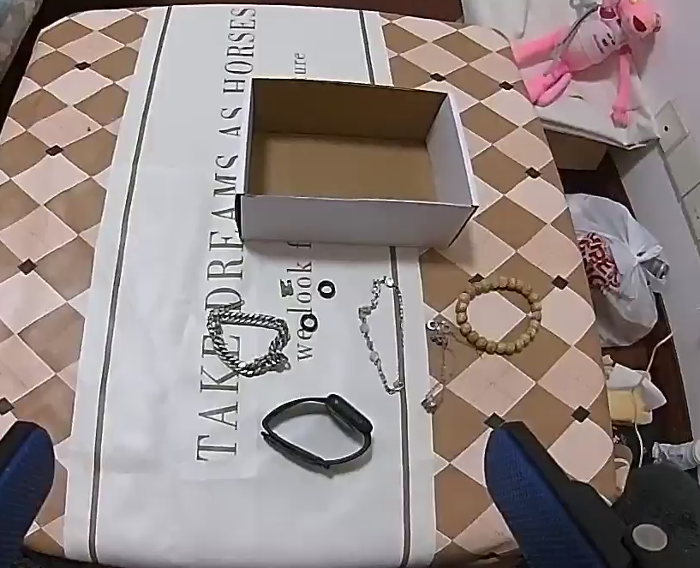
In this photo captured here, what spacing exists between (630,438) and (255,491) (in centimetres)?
78.6

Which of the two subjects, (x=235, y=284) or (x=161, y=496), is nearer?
(x=161, y=496)

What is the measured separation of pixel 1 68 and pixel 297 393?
534 mm

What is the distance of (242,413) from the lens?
365mm

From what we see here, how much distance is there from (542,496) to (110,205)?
0.415 meters

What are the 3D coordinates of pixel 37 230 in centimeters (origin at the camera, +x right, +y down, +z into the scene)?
(-26.4, -4.6, 38.9)

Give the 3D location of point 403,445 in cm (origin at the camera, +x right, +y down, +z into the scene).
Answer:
(4.2, 11.9, 37.6)

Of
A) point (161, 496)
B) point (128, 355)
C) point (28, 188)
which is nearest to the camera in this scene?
point (161, 496)

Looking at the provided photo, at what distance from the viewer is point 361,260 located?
43.1 cm

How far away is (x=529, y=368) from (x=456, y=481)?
0.113 metres

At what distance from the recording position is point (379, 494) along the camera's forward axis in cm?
35.9

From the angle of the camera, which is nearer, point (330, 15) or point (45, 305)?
point (45, 305)

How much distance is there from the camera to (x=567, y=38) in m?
0.911

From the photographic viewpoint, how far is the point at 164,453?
0.342m

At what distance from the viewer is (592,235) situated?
2.796ft

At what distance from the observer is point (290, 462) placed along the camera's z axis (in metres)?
0.357

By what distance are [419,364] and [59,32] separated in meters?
0.526

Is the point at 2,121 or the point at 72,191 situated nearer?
the point at 72,191

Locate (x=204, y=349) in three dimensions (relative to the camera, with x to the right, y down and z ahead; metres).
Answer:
(-0.107, 0.049, 0.378)

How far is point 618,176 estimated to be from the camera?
3.383 feet

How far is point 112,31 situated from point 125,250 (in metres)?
0.287

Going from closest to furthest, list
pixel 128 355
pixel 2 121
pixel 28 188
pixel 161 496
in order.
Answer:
pixel 161 496 < pixel 128 355 < pixel 28 188 < pixel 2 121

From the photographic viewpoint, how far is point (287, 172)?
1.480ft
